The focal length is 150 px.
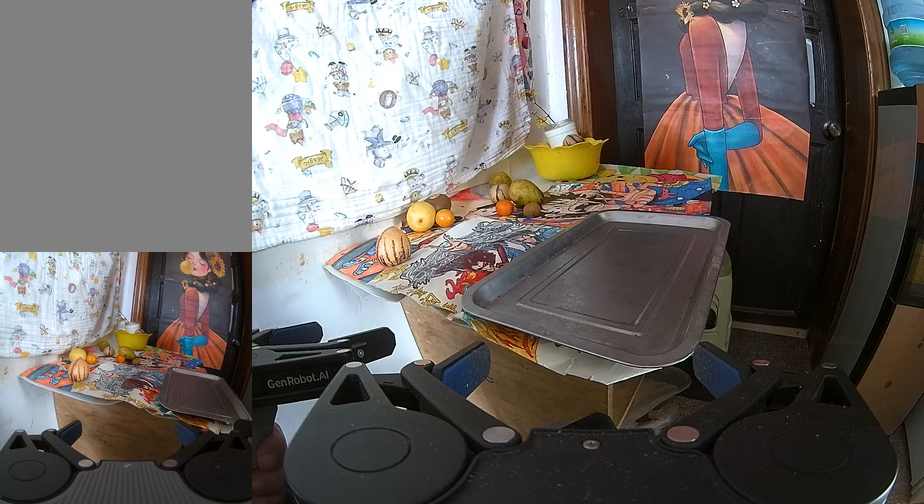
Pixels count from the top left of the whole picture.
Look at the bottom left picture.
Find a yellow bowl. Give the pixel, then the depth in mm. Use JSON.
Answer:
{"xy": [131, 341], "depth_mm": 745}

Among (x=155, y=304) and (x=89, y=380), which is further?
(x=155, y=304)

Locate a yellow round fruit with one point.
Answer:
[77, 355]

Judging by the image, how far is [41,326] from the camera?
31.1 cm

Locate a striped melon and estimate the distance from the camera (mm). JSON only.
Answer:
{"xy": [78, 370], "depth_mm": 297}

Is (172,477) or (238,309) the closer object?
(172,477)

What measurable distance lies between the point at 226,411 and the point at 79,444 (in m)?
0.509

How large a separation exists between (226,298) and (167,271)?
0.536 metres

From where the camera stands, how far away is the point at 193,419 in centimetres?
21.6

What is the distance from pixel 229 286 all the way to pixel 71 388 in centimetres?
137.4

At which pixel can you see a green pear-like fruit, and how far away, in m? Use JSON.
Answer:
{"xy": [126, 353], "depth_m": 0.554}

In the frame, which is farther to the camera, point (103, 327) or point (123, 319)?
point (123, 319)

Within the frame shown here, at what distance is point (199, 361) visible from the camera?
620mm

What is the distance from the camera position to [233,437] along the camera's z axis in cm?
6.8

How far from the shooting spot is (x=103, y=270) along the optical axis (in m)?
0.479

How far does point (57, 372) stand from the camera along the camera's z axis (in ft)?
1.133

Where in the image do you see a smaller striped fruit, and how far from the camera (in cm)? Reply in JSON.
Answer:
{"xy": [109, 351], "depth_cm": 59.5}

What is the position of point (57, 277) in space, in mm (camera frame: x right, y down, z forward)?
(-192, -289, 299)

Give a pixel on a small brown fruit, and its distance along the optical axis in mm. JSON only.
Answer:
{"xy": [136, 362], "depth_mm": 503}

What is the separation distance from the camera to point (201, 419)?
21.8 cm

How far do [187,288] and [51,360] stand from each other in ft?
3.595

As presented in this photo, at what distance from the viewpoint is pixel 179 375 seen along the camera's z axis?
1.465 ft

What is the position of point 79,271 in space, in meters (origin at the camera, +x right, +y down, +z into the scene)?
(-0.155, -0.357, 0.362)
